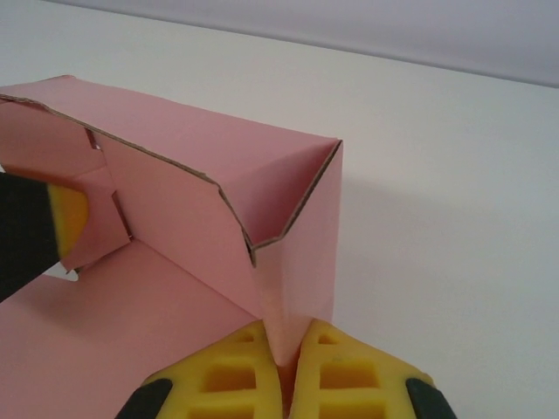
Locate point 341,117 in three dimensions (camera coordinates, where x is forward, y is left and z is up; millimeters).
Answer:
(387, -69, 104)

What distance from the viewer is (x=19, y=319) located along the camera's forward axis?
0.18m

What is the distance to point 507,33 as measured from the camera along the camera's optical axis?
17.36 inches

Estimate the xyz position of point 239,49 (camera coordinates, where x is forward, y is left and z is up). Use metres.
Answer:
(0.467, 0.057, 0.220)

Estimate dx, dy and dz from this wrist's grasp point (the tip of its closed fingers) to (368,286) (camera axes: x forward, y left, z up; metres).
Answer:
(0.173, -0.067, -0.025)

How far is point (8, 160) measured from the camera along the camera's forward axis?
15.6 centimetres

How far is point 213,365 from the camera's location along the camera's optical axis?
70 mm

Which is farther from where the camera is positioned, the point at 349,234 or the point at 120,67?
the point at 120,67

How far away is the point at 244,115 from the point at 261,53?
0.430 ft

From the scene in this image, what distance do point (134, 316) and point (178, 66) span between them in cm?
35.8

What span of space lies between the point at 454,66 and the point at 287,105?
10.13 inches

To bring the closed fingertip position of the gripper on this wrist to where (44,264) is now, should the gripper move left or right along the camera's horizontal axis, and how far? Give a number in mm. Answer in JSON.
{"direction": "left", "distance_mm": 109}

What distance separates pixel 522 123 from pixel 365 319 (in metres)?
0.31

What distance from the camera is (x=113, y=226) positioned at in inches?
7.89

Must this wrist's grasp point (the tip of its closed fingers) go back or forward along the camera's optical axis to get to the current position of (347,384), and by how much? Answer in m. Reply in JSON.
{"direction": "back", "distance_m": 0.021}

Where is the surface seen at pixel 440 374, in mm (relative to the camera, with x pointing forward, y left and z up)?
(230, -108, -112)

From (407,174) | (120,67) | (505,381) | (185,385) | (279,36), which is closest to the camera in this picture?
(185,385)

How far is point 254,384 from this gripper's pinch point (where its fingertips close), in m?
0.03

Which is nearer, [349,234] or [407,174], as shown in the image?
[349,234]

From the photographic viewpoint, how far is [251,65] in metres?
0.45

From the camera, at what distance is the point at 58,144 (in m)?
0.16

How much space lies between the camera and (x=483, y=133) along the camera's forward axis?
37.5 cm

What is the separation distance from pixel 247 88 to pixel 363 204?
0.691ft

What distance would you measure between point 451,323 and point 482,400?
0.05 meters

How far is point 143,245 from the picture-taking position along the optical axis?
0.693 ft

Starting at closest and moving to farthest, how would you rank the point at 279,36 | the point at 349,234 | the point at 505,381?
the point at 505,381 < the point at 349,234 < the point at 279,36
